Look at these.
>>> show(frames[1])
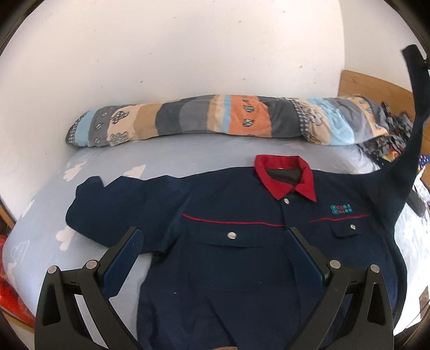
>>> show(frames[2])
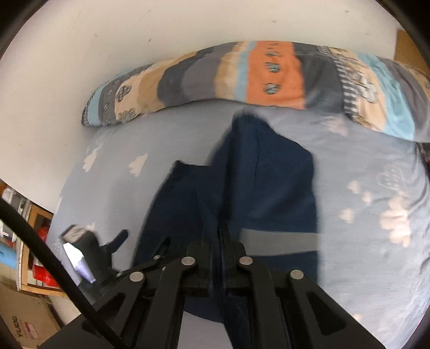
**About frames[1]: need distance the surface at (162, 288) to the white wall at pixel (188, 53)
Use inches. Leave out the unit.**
49

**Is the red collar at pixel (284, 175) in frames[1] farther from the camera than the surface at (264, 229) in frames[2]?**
yep

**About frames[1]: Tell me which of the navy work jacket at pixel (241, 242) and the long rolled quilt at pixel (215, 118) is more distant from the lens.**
long rolled quilt

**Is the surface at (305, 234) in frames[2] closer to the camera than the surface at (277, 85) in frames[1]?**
yep

